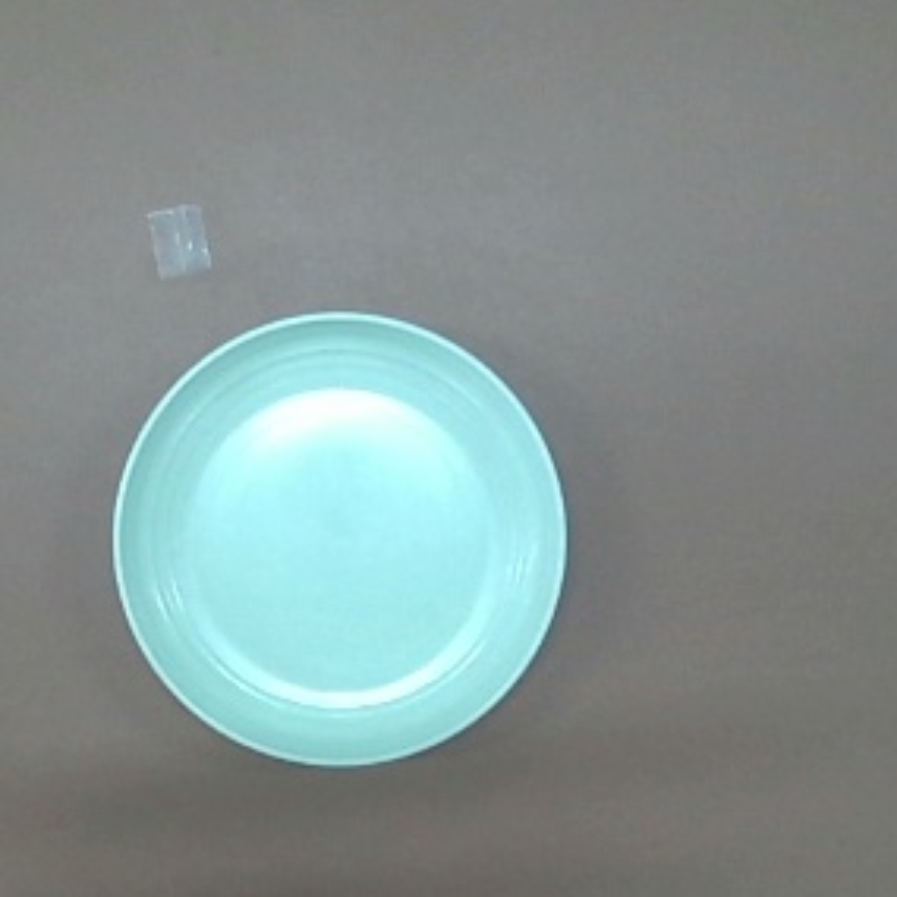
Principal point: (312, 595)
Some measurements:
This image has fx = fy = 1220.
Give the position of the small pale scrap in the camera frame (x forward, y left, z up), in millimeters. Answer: [547, 59, 158]
